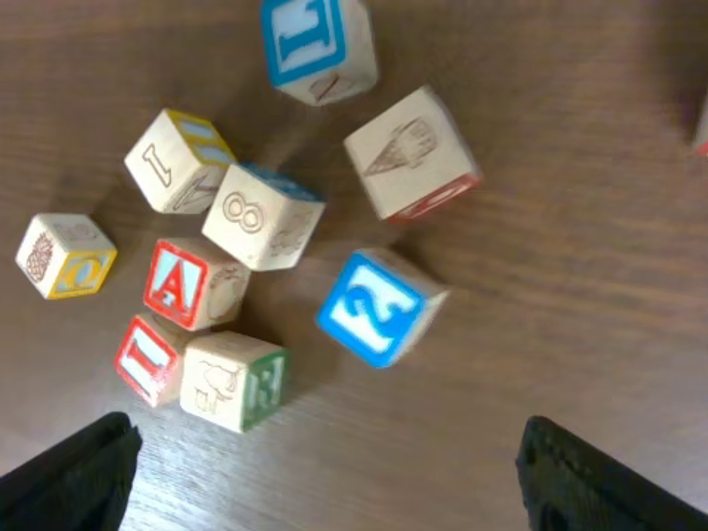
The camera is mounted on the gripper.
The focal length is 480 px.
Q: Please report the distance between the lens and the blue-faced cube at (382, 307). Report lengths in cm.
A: 16.2 cm
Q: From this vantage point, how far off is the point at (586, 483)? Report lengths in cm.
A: 7.4 cm
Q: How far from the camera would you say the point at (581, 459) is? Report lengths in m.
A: 0.076 m
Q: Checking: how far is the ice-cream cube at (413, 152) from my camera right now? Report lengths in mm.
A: 156 mm
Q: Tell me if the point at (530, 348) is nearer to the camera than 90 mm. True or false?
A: false
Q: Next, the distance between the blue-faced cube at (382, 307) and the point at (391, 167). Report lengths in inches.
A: 1.8 in
